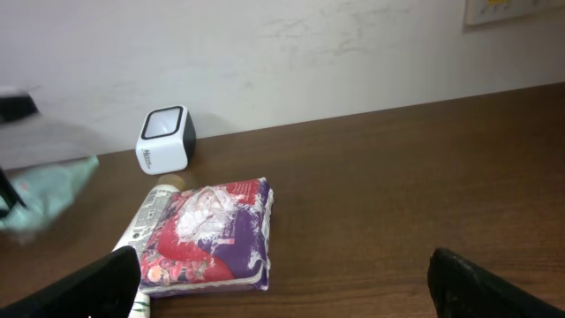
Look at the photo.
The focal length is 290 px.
What distance is the point at (x=347, y=35) from the camera at? approx. 0.537 m
How far off is the point at (x=152, y=142) from whoever took this picture? approx. 0.509 m
Guess how far the point at (x=259, y=118) is from the lens. approx. 0.624 m
